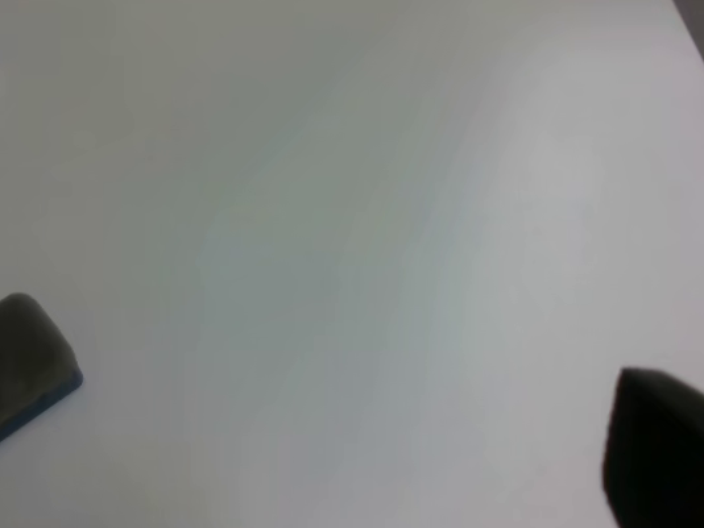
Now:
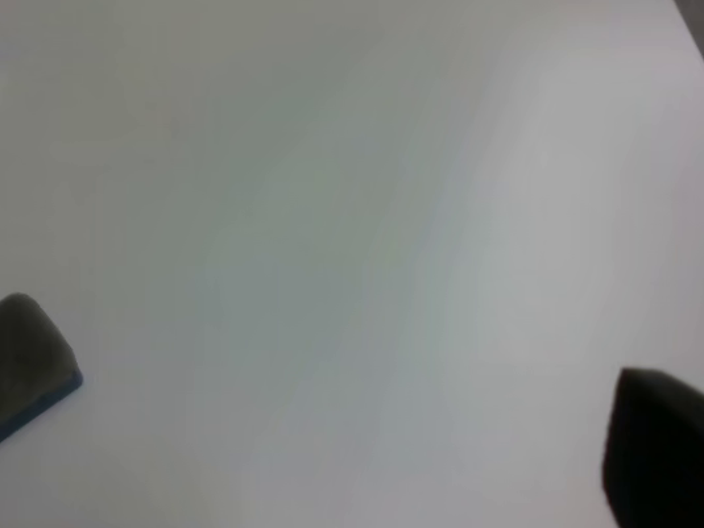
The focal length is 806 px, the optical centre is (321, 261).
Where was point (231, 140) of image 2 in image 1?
[231, 140]
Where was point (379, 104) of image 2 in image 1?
[379, 104]
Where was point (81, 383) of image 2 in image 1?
[81, 383]
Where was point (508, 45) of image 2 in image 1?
[508, 45]
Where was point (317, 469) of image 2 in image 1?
[317, 468]
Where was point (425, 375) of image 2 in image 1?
[425, 374]
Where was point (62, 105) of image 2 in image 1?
[62, 106]
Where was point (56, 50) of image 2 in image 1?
[56, 51]
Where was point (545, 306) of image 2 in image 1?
[545, 305]
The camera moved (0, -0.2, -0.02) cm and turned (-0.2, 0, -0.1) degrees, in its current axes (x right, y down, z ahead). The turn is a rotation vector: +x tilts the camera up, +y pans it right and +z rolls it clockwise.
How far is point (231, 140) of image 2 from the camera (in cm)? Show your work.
In image 1: (231, 140)
Lens distortion: small
Corrected for the turn = (231, 140) rotated by (0.2, 0, 0.1) degrees = (231, 137)
Shift in y = 137 − 140 = -3 px, too small to triangulate
Estimated depth ≈ 48.7 cm
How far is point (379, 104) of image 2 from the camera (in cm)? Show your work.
In image 1: (379, 104)
Lens distortion: small
Corrected for the turn = (379, 104) rotated by (0.2, 0, 0.1) degrees = (379, 101)
Shift in y = 101 − 104 = -3 px, too small to triangulate
Estimated depth ≈ 50.5 cm
